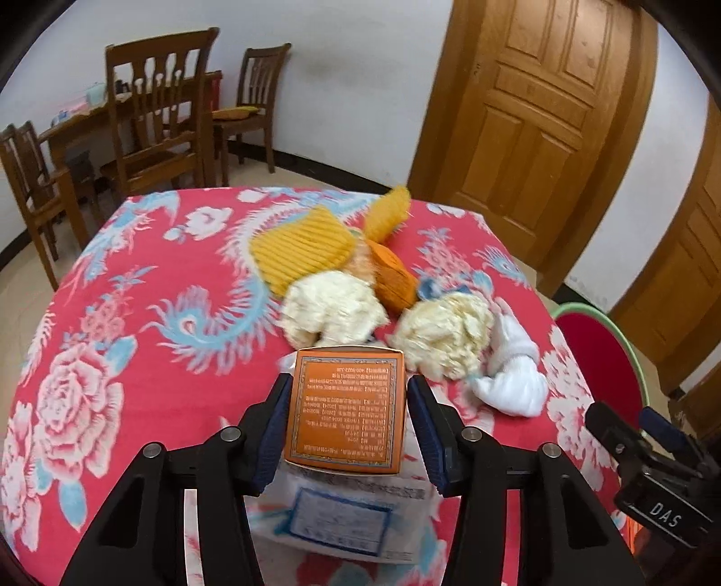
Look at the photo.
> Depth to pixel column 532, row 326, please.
approximately 10 in
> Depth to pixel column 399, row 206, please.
approximately 11 in
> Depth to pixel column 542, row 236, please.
approximately 50 in
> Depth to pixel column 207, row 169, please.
approximately 44 in
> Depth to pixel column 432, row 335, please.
approximately 7 in
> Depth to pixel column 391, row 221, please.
approximately 10 in
